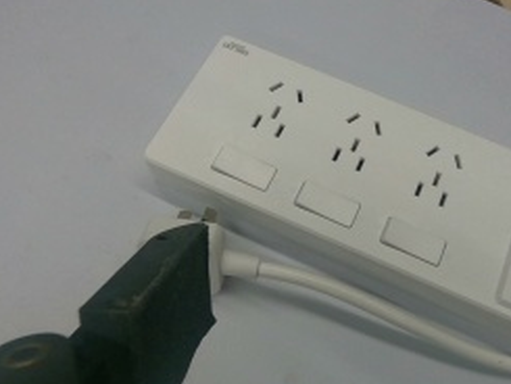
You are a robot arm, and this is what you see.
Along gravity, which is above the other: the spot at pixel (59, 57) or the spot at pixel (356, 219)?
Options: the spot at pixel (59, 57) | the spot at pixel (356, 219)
the spot at pixel (356, 219)
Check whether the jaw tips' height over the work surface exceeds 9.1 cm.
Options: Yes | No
Yes
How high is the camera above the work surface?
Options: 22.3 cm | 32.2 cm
22.3 cm
